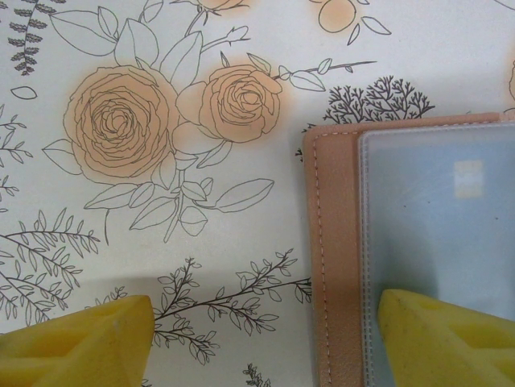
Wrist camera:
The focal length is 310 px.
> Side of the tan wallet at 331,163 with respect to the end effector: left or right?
Right.
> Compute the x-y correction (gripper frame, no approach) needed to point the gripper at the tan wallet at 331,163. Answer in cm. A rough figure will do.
Right: 2 cm, up: 4 cm.
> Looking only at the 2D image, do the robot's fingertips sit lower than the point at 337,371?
No.
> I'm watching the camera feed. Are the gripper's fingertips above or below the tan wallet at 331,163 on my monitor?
Below.
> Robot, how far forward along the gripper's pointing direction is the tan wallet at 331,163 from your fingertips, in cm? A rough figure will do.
2 cm.
